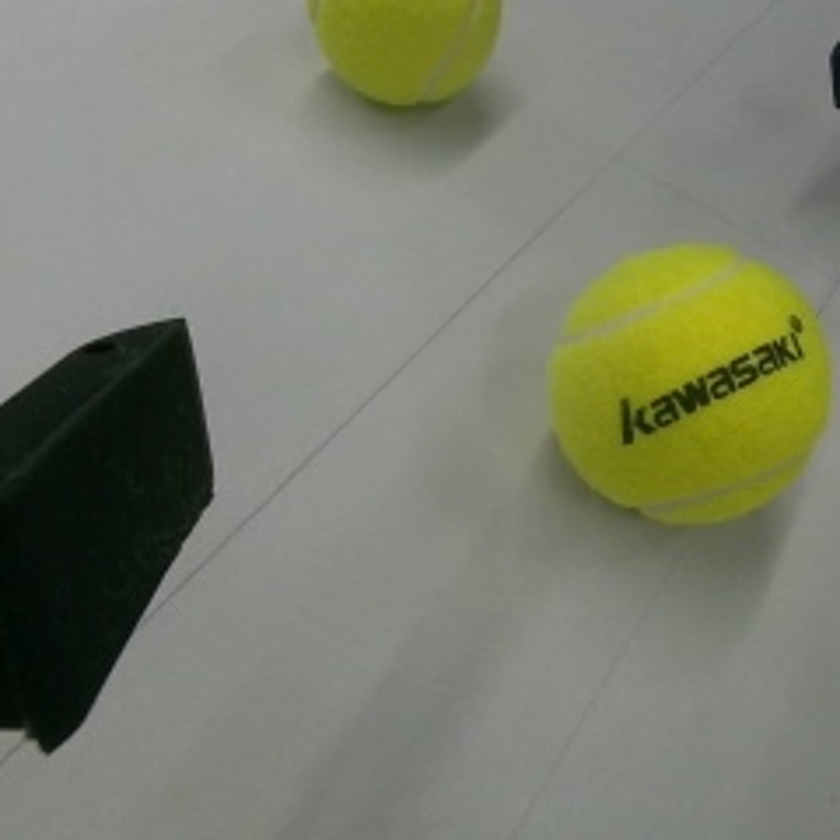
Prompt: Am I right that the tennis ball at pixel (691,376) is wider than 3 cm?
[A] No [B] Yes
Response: [B] Yes

